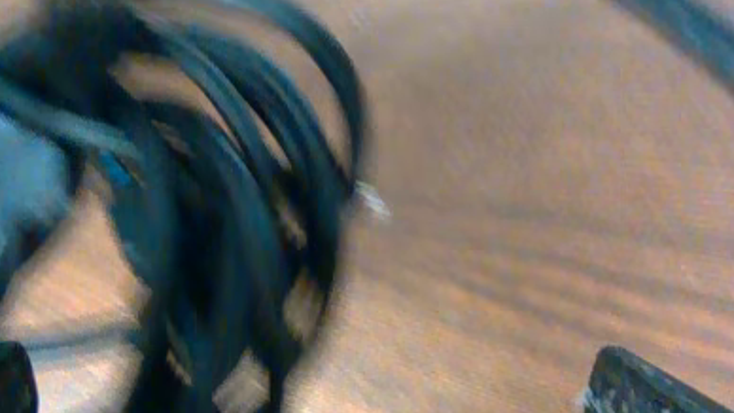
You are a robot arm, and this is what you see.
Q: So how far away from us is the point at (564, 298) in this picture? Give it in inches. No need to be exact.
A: Looks like 10 in.
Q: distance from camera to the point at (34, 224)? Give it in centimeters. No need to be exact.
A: The point at (34, 224) sits about 13 cm away.
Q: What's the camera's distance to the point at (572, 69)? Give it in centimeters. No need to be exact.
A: 30 cm, roughly.
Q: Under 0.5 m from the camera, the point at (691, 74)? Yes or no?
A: Yes
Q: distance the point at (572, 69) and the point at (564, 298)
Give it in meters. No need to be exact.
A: About 0.12 m, straight-line.
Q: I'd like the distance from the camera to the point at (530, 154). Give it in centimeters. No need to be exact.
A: It's about 29 cm away.
